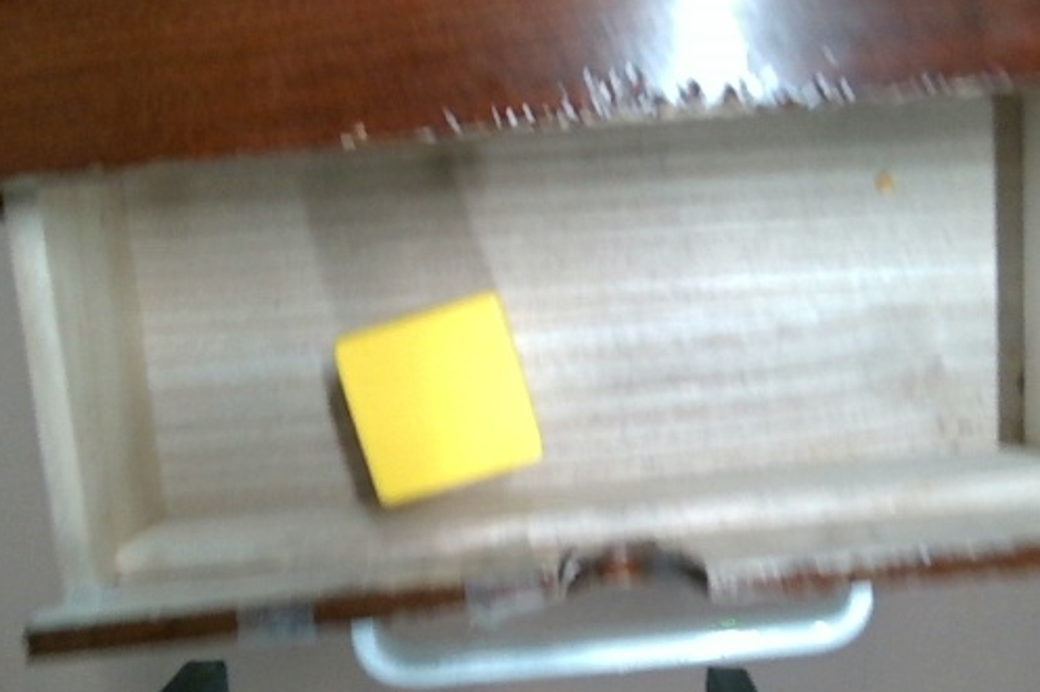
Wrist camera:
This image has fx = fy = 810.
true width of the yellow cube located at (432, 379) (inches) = 2
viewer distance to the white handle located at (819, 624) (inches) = 10
